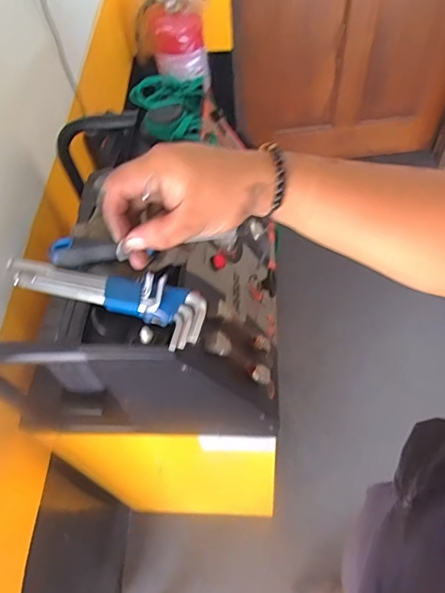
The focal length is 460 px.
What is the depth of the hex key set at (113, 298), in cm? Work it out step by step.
Edge pixels: (11, 259), (199, 337)
Physical size ≈ 20.4 cm
Size in the image = sqrt((199 - 11)^2 + (337 - 259)^2) = 204 px
Depth = focal length * physical size / size in the image = 460 * 20.4 / 204 = 46.0 cm
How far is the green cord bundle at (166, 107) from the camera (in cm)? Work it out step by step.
Edge pixels: (129, 96), (203, 96)
Physical size ≈ 10.4 cm
Size in the image = 203 - 129 = 74 px
Depth = focal length * physical size / size in the image = 460 * 10.4 / 74 = 64.6 cm
